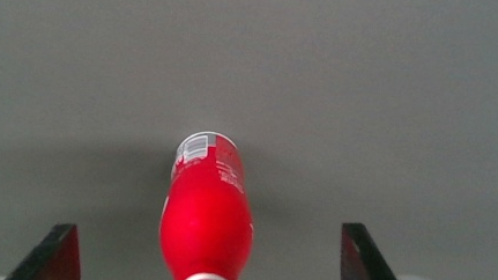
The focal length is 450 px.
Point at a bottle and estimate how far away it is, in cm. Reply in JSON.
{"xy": [206, 219], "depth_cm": 20.4}
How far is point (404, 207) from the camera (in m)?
0.339
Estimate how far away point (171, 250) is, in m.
0.197
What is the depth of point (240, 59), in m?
0.311
